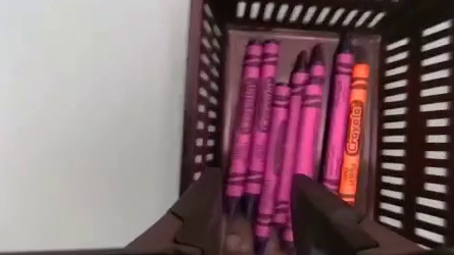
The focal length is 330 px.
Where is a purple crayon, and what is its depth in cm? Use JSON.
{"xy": [236, 182], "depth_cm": 16.5}
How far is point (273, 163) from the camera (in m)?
0.17
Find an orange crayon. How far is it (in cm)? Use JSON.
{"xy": [349, 182], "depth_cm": 16.6}
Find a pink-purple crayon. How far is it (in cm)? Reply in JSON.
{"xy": [269, 50], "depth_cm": 16.7}
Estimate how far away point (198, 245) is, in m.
0.06
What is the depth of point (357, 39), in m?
0.18
